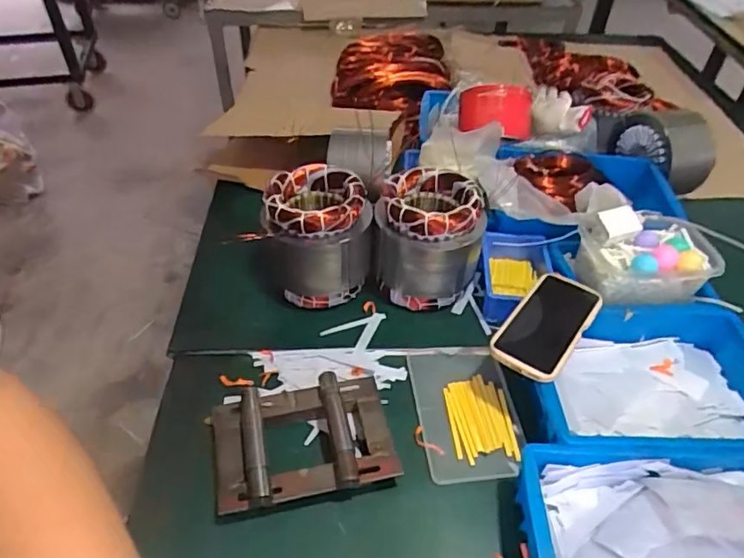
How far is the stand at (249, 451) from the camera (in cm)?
62.0
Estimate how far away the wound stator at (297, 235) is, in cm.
77.9
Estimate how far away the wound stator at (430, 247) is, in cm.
77.6
